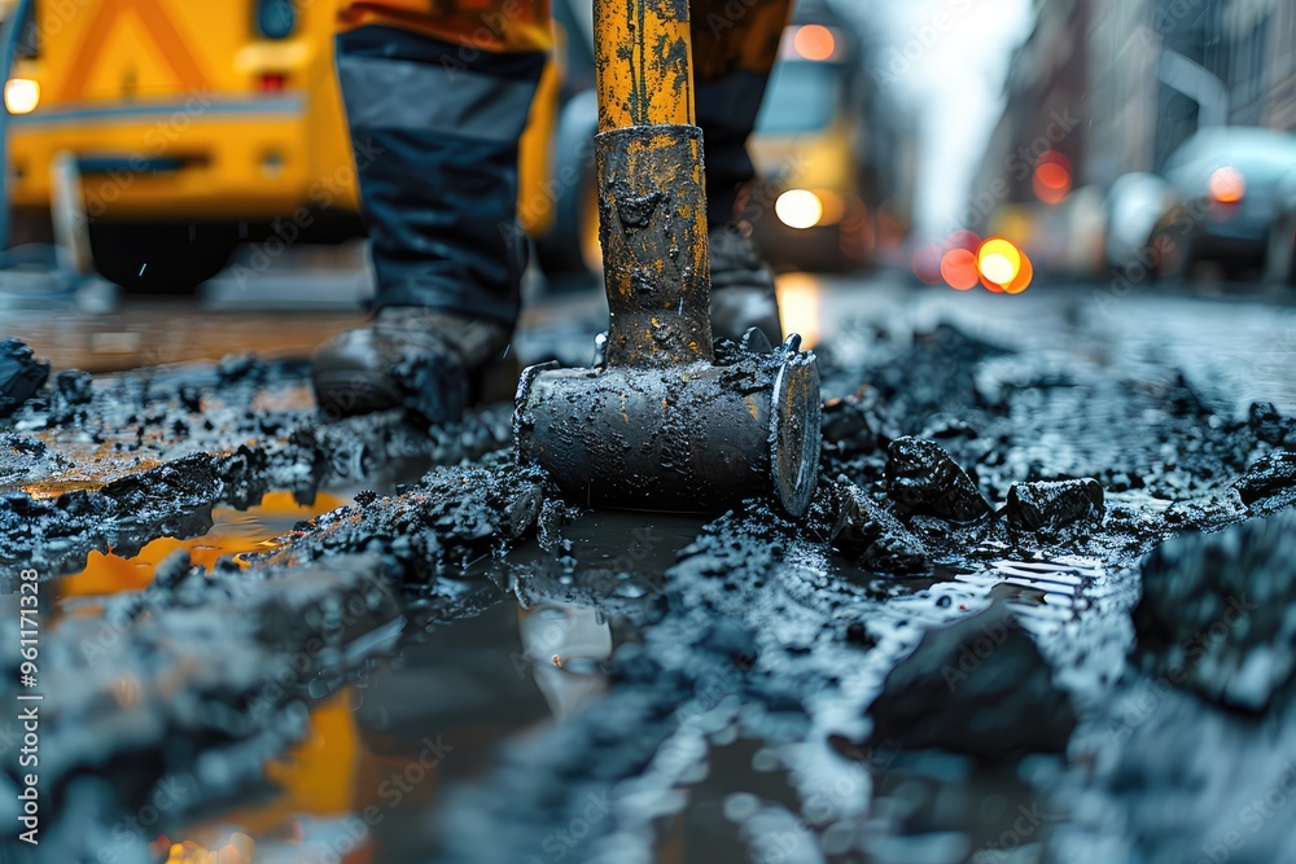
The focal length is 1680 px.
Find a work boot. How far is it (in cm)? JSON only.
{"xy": [407, 363], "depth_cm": 135.6}
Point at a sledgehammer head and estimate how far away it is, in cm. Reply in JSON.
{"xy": [677, 430], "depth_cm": 112.5}
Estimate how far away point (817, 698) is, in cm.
98.3
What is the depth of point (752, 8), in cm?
144.1
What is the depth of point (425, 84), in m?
1.40
